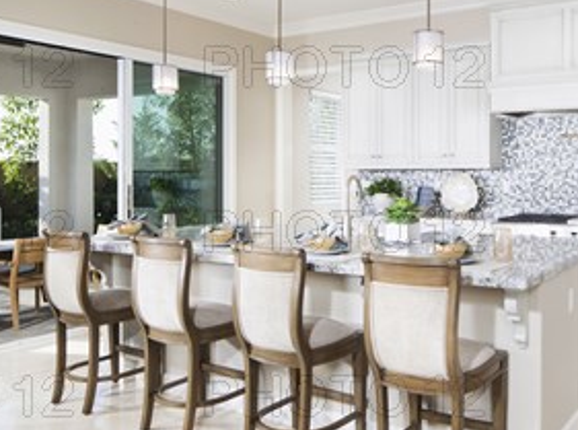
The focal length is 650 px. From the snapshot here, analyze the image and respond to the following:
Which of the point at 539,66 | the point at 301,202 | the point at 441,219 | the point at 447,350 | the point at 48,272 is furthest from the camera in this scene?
the point at 301,202

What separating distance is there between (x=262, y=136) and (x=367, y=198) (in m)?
1.31

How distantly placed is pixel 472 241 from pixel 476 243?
45 mm

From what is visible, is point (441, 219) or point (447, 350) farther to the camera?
point (441, 219)

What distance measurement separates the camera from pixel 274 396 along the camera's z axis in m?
3.59

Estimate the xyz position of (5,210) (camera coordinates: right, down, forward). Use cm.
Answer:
(-303, -7, 779)

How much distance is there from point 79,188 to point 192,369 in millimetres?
4439

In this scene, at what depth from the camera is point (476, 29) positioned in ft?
17.8

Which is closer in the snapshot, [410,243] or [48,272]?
[410,243]

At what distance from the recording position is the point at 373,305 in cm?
249

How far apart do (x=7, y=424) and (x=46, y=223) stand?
324cm

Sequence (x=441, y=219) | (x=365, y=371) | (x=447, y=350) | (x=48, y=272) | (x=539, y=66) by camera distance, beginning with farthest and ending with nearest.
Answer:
1. (x=441, y=219)
2. (x=539, y=66)
3. (x=48, y=272)
4. (x=365, y=371)
5. (x=447, y=350)

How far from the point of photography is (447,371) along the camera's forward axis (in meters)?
2.31

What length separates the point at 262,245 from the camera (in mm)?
3242

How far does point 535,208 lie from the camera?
5239 millimetres

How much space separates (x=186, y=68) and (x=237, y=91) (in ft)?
1.85

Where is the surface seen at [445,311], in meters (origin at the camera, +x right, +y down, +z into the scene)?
(0.57, 0.35, 2.29)

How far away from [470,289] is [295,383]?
978 mm

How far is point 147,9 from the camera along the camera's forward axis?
18.5 ft

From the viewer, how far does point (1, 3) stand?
4.77 metres

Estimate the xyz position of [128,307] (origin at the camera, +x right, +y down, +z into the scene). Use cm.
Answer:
(-84, 49, 380)

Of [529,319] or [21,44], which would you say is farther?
[21,44]

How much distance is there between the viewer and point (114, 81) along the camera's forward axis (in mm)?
5952
